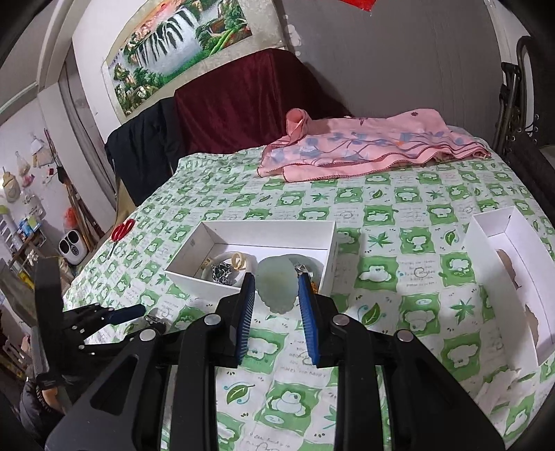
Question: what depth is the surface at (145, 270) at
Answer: 12.3 in.

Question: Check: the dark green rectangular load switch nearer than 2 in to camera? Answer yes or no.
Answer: I can't find the dark green rectangular load switch in this picture.

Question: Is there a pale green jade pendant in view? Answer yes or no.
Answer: Yes.

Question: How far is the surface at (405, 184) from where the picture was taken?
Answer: 11.5 in.

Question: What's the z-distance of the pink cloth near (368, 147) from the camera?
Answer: 14.7 in.

